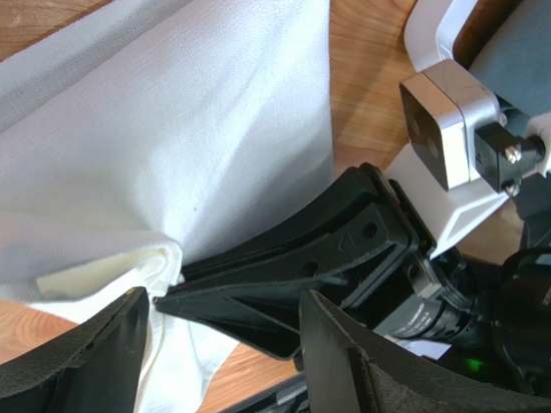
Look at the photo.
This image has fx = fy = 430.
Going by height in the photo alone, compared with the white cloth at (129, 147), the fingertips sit lower.
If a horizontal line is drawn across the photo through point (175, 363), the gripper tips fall above it.
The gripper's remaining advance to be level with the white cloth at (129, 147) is 2.3 inches.
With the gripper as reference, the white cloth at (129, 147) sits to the left.
